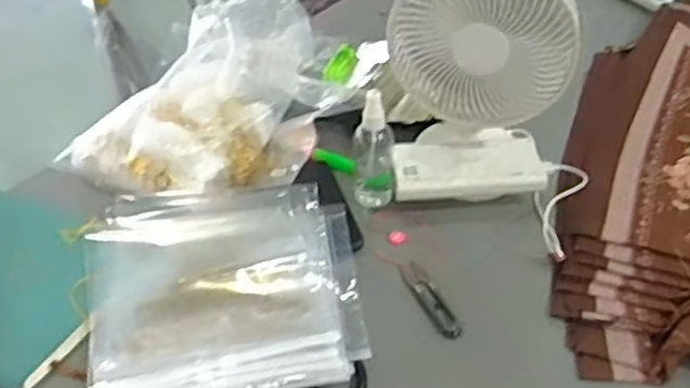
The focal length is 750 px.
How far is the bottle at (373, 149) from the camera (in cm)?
77.7
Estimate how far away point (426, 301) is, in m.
0.703
